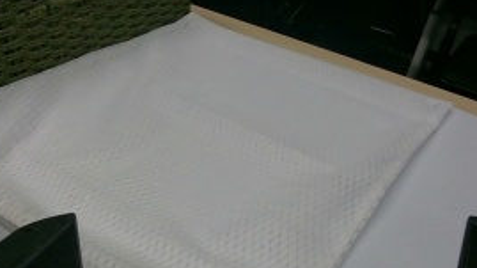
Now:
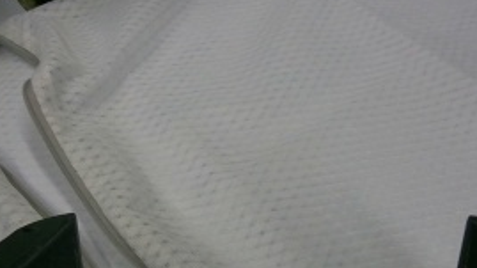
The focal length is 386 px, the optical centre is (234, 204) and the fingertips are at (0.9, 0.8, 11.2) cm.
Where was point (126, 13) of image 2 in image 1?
[8, 109]
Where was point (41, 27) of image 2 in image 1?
out of view
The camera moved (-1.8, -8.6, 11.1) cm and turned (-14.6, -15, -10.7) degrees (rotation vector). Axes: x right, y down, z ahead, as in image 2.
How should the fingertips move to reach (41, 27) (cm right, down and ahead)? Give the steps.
In image 1: out of view, so can't triangulate
Depth ~ 24.2 cm
Right of the camera = (x - centre x) * depth / focal length = (41 - 234) * 24.2 / 386 = -12.1 cm
Down from the camera = (y - centre y) * depth / focal length = (27 - 204) * 24.2 / 386 = -11.1 cm
Offset = (right, down, depth) - fingertips = (-12.1, -11.1, 24.2) - (0.9, 0.8, 11.2) = (-13.0, -11.9, 13.0) cm
Between the fingers? no
